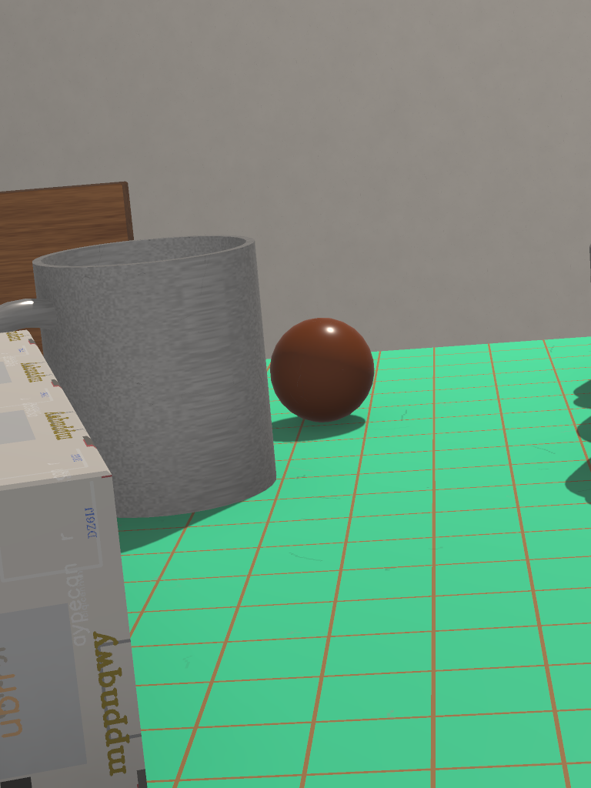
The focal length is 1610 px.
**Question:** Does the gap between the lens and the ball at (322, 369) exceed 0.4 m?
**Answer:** yes

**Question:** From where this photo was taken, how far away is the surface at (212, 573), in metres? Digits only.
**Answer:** 0.477

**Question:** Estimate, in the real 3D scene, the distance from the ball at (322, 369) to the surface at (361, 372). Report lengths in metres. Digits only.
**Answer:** 0.017

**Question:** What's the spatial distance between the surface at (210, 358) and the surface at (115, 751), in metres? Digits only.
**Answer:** 0.227

